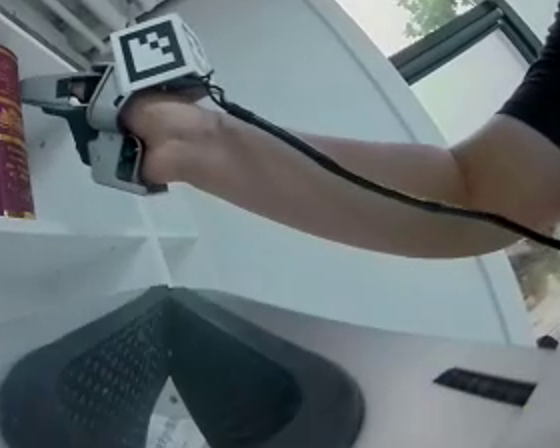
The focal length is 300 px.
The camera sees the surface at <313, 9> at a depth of 111.4 cm.
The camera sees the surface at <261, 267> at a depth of 106.8 cm.
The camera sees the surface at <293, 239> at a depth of 107.1 cm.
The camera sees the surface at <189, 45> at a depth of 20.3 cm.
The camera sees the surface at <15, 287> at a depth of 38.7 cm.
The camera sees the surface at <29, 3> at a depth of 66.4 cm.
